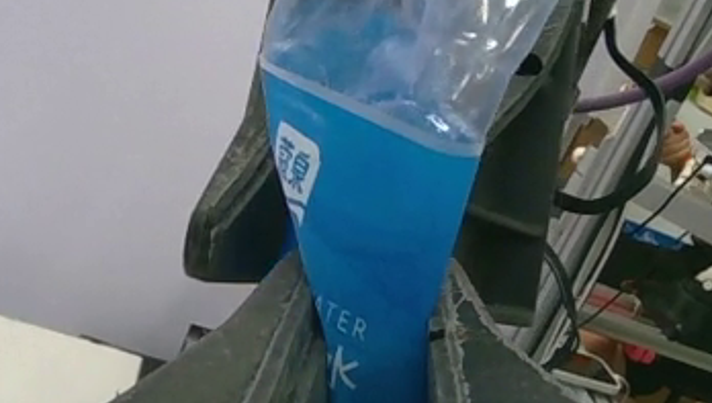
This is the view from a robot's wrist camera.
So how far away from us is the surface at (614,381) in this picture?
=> approximately 48.3 in
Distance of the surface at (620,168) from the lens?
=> approximately 30.3 in
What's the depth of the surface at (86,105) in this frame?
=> approximately 29.7 in
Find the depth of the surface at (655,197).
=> approximately 31.2 in
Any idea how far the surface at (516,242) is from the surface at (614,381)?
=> approximately 41.8 in
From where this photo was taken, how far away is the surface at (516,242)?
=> approximately 9.5 in
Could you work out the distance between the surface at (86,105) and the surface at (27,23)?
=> approximately 3.1 in
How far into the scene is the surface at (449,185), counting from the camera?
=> approximately 4.2 in
